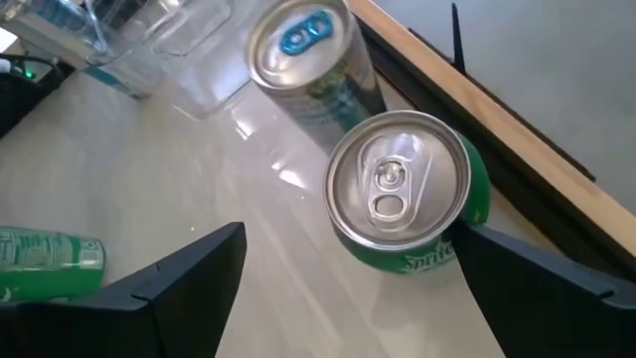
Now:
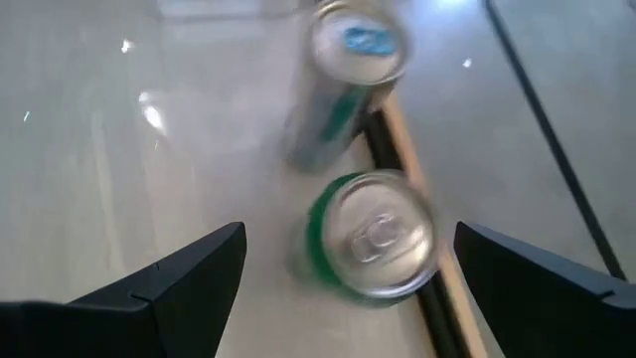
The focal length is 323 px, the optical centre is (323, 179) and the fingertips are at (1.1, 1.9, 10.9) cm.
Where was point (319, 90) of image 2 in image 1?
[293, 110]
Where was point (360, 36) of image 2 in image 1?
[292, 37]
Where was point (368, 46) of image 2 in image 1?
[308, 37]
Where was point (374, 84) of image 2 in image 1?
[337, 61]
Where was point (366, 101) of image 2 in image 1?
[348, 74]
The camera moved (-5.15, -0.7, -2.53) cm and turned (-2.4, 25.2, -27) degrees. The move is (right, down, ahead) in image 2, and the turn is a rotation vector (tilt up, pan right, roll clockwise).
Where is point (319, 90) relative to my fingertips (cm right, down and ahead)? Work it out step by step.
In image 1: (293, 110)
Lens distortion: small
With the camera's turn undone = (293, 110) rotated by (2.4, -25.2, 27) degrees = (184, 43)
Parallax in x = 184 - 319 = -135 px
Pixels from centre = 184 - 323 = -139 px
Depth = (focal length * move right - pixels from centre * move ahead) / parallax = (323 * (-5.15) - (-139) * (-2.53)) / (-135) = (-1663.45 - 351.67) / (-135) = -2015.12 / (-135) = 14.9 cm
Right of the camera = (x - centre x) * depth / focal length = (319 - 323) * 14.9 / 323 = -0.2 cm
Down from the camera = (y - centre y) * depth / focal length = (90 - 179) * 14.9 / 323 = -4.1 cm
Offset = (right, down, depth) - fingertips = (-0.2, -4.1, 14.9) - (1.1, 1.9, 10.9) = (-1.3, -6.0, 4.0) cm
Between the fingers? no
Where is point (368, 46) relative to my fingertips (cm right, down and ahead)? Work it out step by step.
In image 1: (308, 37)
Lens distortion: small
With the camera's turn undone = (308, 37) rotated by (2.4, -25.2, 27) degrees = (238, -16)
Parallax in x = 238 - 368 = -130 px
Pixels from centre = 238 - 323 = -85 px
Depth = (focal length * move right - pixels from centre * move ahead) / parallax = (323 * (-5.15) - (-85) * (-2.53)) / (-130) = (-1663.45 - 215.05) / (-130) = -1878.5 / (-130) = 14.4 cm
Right of the camera = (x - centre x) * depth / focal length = (368 - 323) * 14.4 / 323 = 2.0 cm
Down from the camera = (y - centre y) * depth / focal length = (46 - 179) * 14.4 / 323 = -5.9 cm
Offset = (right, down, depth) - fingertips = (2.0, -5.9, 14.4) - (1.1, 1.9, 10.9) = (0.9, -7.8, 3.5) cm
Between the fingers? no
